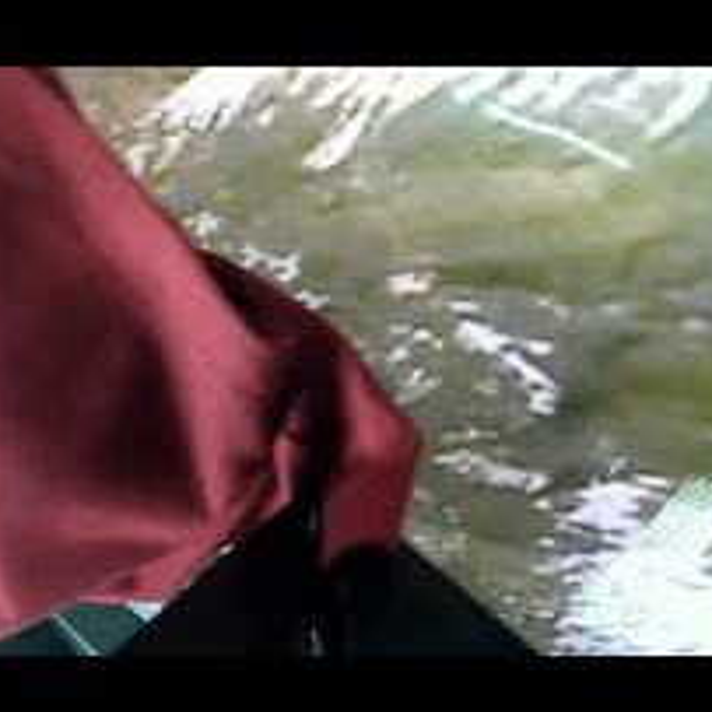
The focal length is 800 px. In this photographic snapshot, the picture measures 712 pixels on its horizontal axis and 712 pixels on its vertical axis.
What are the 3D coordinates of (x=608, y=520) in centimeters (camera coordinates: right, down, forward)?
(4.2, 2.8, 13.7)

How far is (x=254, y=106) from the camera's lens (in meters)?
0.142

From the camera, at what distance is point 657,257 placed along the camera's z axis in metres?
0.103

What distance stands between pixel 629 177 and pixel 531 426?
0.165 feet

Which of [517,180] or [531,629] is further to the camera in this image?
[531,629]

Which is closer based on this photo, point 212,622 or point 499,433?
point 212,622

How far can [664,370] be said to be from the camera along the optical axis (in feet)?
0.369

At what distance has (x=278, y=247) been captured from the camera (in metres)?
0.161

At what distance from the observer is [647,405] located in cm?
11.8

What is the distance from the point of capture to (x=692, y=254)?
0.101 m

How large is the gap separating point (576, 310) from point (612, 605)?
0.202ft

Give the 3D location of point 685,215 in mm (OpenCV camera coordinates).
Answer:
(39, -16, 99)

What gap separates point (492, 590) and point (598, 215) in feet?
0.317

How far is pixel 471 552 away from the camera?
0.563 ft

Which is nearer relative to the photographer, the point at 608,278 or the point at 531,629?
the point at 608,278

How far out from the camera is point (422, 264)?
0.134 meters

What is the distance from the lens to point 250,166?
151 millimetres

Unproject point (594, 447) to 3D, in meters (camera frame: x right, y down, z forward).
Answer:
(0.038, 0.015, 0.130)

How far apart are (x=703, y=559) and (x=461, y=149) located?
0.238 ft

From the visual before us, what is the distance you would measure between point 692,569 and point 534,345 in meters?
0.044

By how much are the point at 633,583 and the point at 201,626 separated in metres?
0.078
